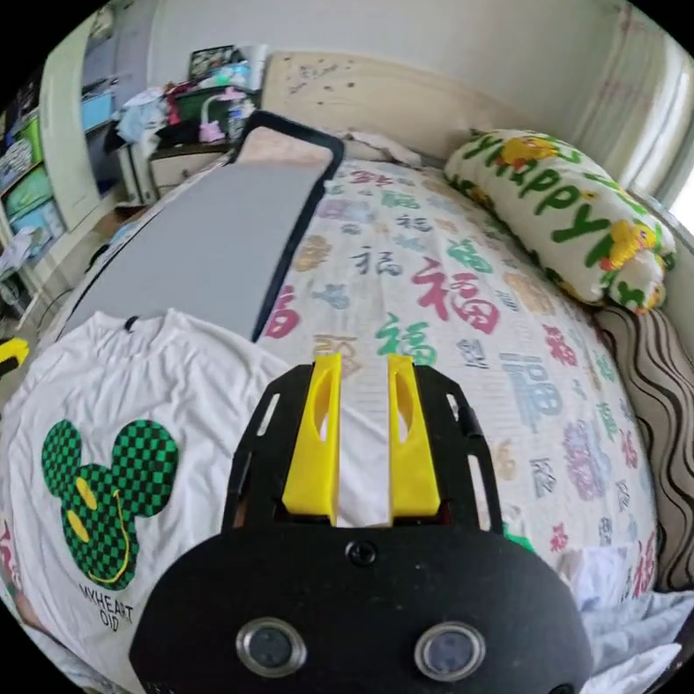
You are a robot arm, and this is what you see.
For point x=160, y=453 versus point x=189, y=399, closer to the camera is point x=160, y=453.
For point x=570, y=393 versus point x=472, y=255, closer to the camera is point x=570, y=393.
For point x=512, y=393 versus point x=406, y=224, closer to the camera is point x=512, y=393.
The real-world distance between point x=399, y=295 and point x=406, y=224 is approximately 328 millimetres.
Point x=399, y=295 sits 451 millimetres from the camera.
